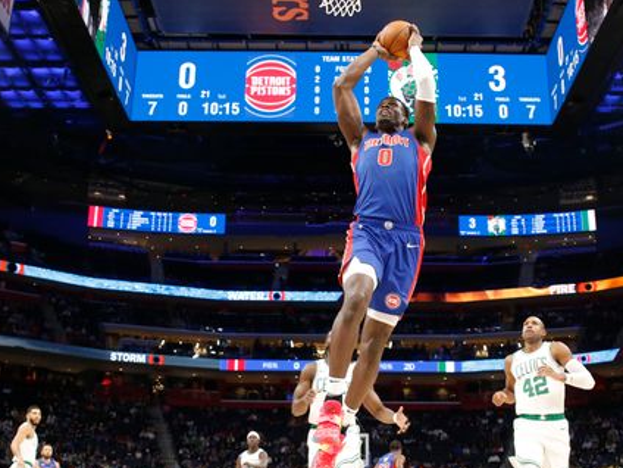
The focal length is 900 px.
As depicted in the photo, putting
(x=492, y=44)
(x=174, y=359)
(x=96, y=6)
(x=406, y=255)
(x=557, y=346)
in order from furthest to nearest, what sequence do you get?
(x=174, y=359)
(x=492, y=44)
(x=96, y=6)
(x=557, y=346)
(x=406, y=255)

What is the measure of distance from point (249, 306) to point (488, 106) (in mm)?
23728

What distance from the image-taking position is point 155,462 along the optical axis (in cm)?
3535

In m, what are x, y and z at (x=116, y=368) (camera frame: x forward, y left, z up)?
(37.84, 8.14, -5.62)

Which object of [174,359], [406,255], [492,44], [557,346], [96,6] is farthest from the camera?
[174,359]

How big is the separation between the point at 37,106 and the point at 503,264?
23.6 meters

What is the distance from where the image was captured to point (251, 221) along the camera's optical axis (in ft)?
128

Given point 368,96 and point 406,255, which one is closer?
point 406,255

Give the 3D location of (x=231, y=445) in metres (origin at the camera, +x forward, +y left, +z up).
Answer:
(36.44, 3.22, -8.50)

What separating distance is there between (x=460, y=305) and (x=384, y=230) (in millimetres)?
35273

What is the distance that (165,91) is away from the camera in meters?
18.7

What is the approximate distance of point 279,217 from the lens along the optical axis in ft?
127

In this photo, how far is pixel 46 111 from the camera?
85.6ft

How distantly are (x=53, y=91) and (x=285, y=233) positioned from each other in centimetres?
1658

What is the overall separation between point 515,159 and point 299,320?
464 inches

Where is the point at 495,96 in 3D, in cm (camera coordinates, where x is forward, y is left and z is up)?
(1830, -378, 282)

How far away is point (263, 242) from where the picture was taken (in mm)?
40215

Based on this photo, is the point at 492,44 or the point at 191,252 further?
the point at 191,252

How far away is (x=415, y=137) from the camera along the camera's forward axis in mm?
5644

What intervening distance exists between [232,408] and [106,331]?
6528 millimetres

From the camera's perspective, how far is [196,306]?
40.4 m

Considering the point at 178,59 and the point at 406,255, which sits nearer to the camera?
the point at 406,255

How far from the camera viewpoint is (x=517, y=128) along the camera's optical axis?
20441mm
